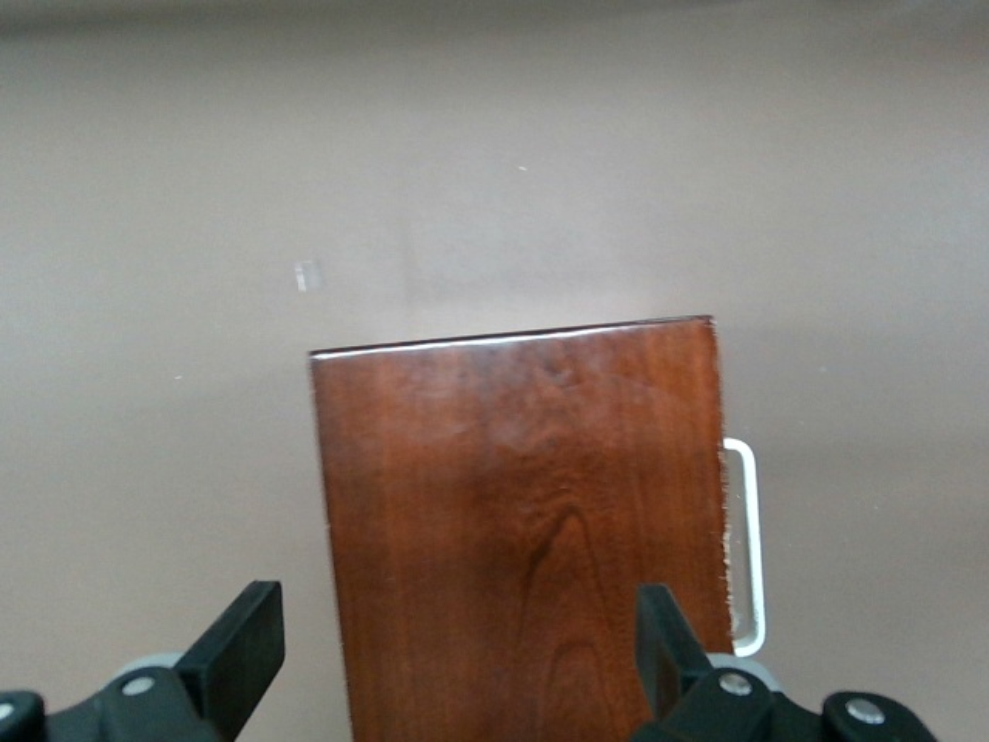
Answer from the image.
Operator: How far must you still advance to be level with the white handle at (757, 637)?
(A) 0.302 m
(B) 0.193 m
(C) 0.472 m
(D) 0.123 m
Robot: (A)
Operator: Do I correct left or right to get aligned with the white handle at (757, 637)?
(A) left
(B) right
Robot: (B)
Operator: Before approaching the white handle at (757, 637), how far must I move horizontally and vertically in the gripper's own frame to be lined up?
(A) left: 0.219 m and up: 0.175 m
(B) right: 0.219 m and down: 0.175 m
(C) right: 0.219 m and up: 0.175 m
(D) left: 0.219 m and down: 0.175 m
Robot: (B)
